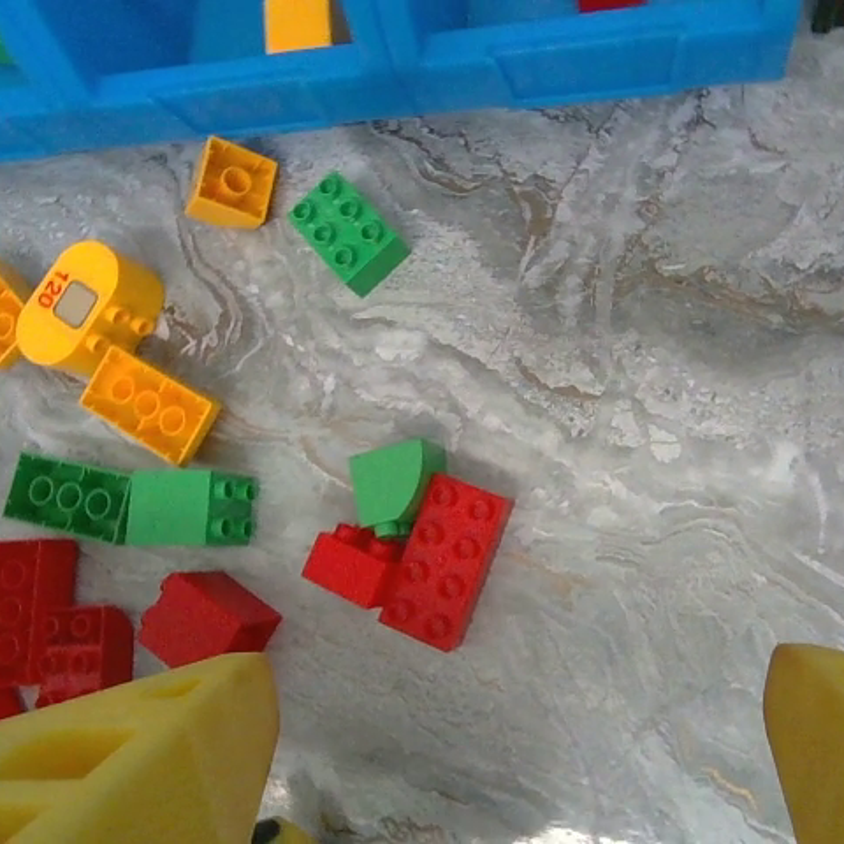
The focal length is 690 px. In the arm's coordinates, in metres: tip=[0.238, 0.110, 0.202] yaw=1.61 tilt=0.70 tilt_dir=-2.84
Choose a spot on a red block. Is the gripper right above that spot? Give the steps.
Red block: pixel (435, 588)
Going straight down, the gripper lands at: (621, 614)
Offset right in the picture ≈ -0.070 m
Offset up in the picture ≈ 0.012 m
Picture right, in the arm's axes = (cos(yaw), sin(yaw)) = (cos(1.61), sin(1.61)) = (-0.039, 0.999)
Picture up, in the arm's axes = (-sin(yaw), cos(yaw)) = (-0.999, -0.039)
Move = offset right × picture right + offset up × picture up = -0.070 × (-0.039, 0.999) + 0.012 × (-0.999, -0.039) = (-0.009, -0.070) m
Target = tip + move = (0.238, 0.110) + (-0.009, -0.070) = (0.229, 0.040) m
Length of the move = √((-0.009)² + (-0.070)²) = 0.071 m
Lined up (within 0.02 m)? 0.071 ≥ 0.02, so no
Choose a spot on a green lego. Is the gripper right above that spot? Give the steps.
Green lego: pixel (333, 218)
Going straight down, the gripper lands at: (621, 614)
Offset right in the picture ≈ -0.117 m
Offset up in the picture ≈ 0.174 m
Picture right, in the arm's axes = (cos(yaw), sin(yaw)) = (cos(1.61), sin(1.61)) = (-0.039, 0.999)
Picture up, in the arm's axes = (-sin(yaw), cos(yaw)) = (-0.999, -0.039)
Move = offset right × picture right + offset up × picture up = -0.117 × (-0.039, 0.999) + 0.174 × (-0.999, -0.039) = (-0.169, -0.124) m
Target = tip + move = (0.238, 0.110) + (-0.169, -0.124) = (0.069, -0.014) m
Length of the move = √((-0.169)² + (-0.124)²) = 0.210 m
Lined up (within 0.02 m)? 0.210 ≥ 0.02, so no
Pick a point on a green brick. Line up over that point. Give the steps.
Green brick: pixel (64, 496)
Going straight down, the gripper lands at: (621, 614)
Offset right in the picture ≈ -0.247 m
Offset up in the picture ≈ 0.055 m
Picture right, in the arm's axes = (cos(yaw), sin(yaw)) = (cos(1.61), sin(1.61)) = (-0.039, 0.999)
Picture up, in the arm's axes = (-sin(yaw), cos(yaw)) = (-0.999, -0.039)
Move = offset right × picture right + offset up × picture up = -0.247 × (-0.039, 0.999) + 0.055 × (-0.999, -0.039) = (-0.045, -0.249) m
Target = tip + move = (0.238, 0.110) + (-0.045, -0.249) = (0.193, -0.139) m
Length of the move = √((-0.045)² + (-0.249)²) = 0.253 m
Lined up to begin with (within 0.02 m)? 0.253 ≥ 0.02, so no
